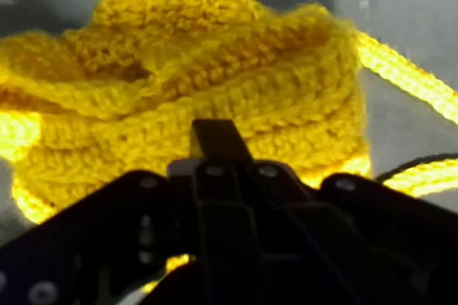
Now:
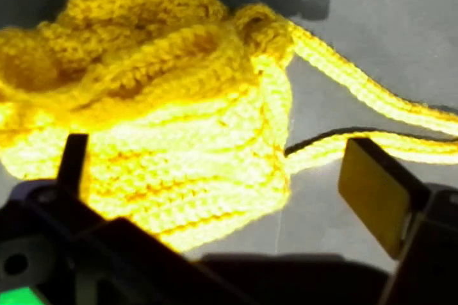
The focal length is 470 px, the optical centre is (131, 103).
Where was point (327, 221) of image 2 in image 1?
hidden
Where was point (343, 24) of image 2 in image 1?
[413, 30]
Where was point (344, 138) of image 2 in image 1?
[432, 167]
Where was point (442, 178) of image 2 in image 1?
out of view
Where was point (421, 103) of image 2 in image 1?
out of view
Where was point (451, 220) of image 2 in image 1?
on the gripper
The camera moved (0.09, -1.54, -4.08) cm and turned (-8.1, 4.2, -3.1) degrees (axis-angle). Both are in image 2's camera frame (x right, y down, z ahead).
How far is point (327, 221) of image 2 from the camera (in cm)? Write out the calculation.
Match in image 1: hidden, so can't triangulate
Depth ≈ 30.4 cm
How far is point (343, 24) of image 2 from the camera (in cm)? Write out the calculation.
Match in image 1: (413, 30)
Lens distortion: small
With the camera's turn undone = (413, 30) rotated by (8.1, -4.2, 3.1) degrees = (381, -21)
Shift in y = -21 − 24 = -45 px
Pixels from centre = -21 − 103 = -124 px
Depth = (focal length × move down − pixels from centre × move ahead) / shift = (470 × (-1.54) − (-124) × (-4.08)) / (-45) = (-723.8 − 505.92) / (-45) = -1229.72 / (-45) = 27.3 cm
